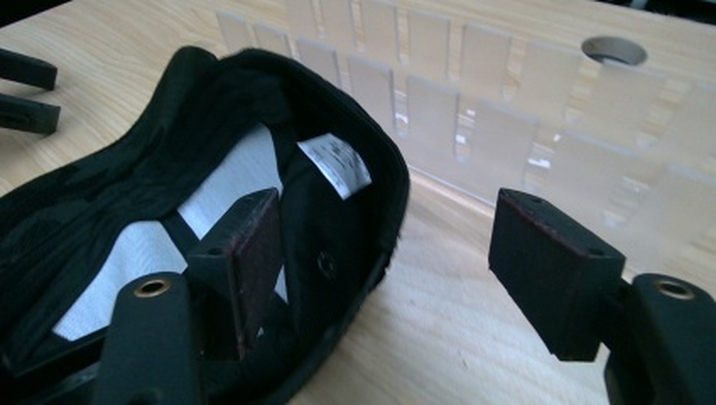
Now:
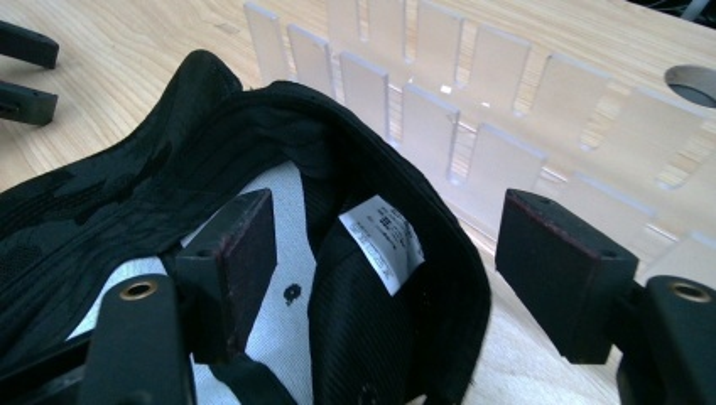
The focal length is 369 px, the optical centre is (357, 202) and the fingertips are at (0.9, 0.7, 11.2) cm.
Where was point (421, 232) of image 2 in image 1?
[368, 160]
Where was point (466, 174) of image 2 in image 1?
[408, 125]
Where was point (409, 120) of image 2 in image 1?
[357, 85]
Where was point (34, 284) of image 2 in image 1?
[56, 246]
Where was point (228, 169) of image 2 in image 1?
[213, 138]
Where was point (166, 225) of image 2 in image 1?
[163, 195]
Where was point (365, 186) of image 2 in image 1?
[319, 127]
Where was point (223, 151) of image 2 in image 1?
[207, 122]
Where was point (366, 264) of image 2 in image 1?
[320, 176]
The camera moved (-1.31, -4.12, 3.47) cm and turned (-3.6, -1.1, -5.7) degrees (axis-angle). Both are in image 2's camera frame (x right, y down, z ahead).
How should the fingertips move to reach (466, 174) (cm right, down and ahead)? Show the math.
Match in image 1: (408, 125)
Lens distortion: small
Corrected for the turn = (408, 125) rotated by (3.6, 1.1, 5.7) degrees = (425, 106)
Disparity in y = 106 - 174 = -68 px
Pixels from centre = 106 - 202 = -96 px
Depth = (focal length * move down - pixels from centre * move ahead) / disparity = (369 * (-4.12) - (-96) * 3.47) / (-68) = (-1520.28 - (-333.12)) / (-68) = -1187.16 / (-68) = 17.5 cm
Right of the camera = (x - centre x) * depth / focal length = (466 - 357) * 17.5 / 369 = 5.2 cm
Down from the camera = (y - centre y) * depth / focal length = (174 - 202) * 17.5 / 369 = -1.3 cm
From the fingertips = (right, down, depth) - fingertips = (5.2, -1.3, 17.5) - (0.9, 0.7, 11.2) = (4.3, -2.0, 6.3) cm
Between the fingers? no
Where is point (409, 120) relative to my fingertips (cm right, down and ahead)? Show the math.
Match in image 1: (357, 85)
Lens distortion: small
Corrected for the turn = (357, 85) rotated by (3.6, 1.1, 5.7) degrees = (377, 60)
Disparity in y = 60 - 120 = -60 px
Pixels from centre = 60 - 202 = -142 px
Depth = (focal length * move down - pixels from centre * move ahead) / disparity = (369 * (-4.12) - (-142) * 3.47) / (-60) = (-1520.28 - (-492.74)) / (-60) = -1027.54 / (-60) = 17.1 cm
Right of the camera = (x - centre x) * depth / focal length = (409 - 357) * 17.1 / 369 = 2.4 cm
Down from the camera = (y - centre y) * depth / focal length = (120 - 202) * 17.1 / 369 = -3.8 cm
From the fingertips = (right, down, depth) - fingertips = (2.4, -3.8, 17.1) - (0.9, 0.7, 11.2) = (1.5, -4.5, 5.9) cm
Between the fingers? no
